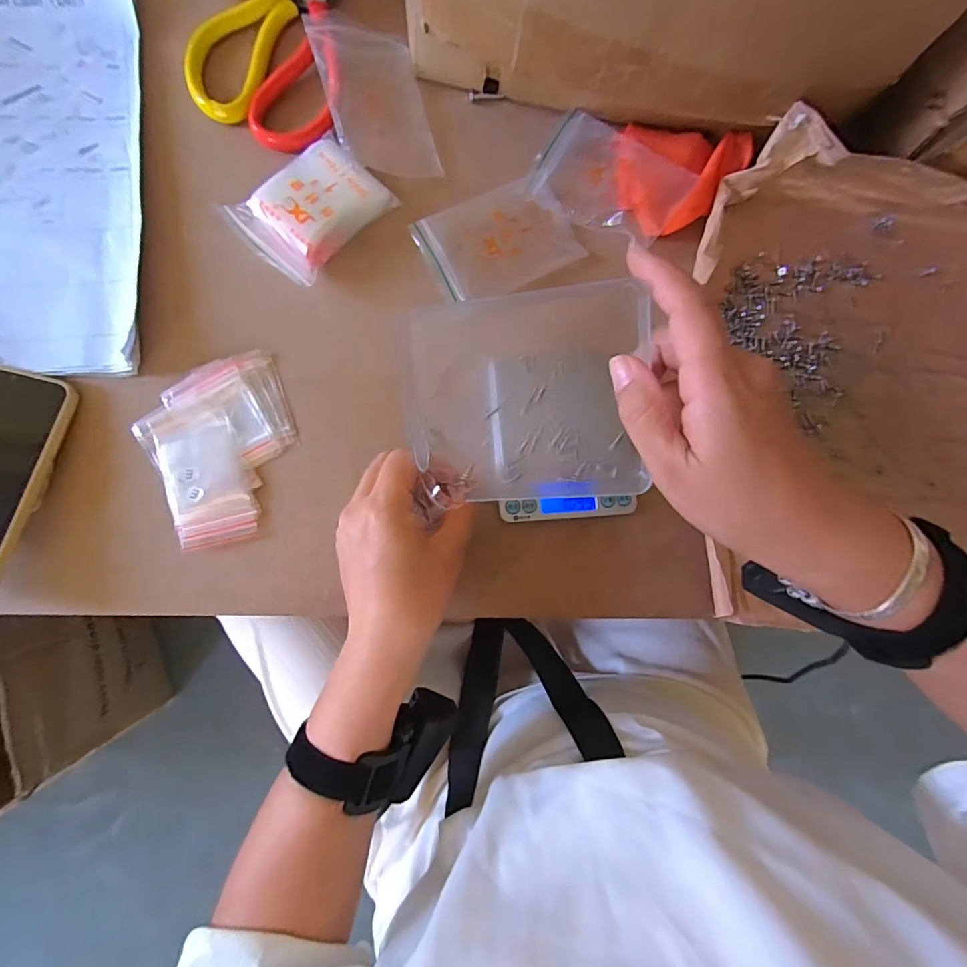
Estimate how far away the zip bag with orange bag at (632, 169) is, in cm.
38.6
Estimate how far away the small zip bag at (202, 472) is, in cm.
34.0
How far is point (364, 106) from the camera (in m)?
0.36
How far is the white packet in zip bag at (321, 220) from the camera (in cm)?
35.1
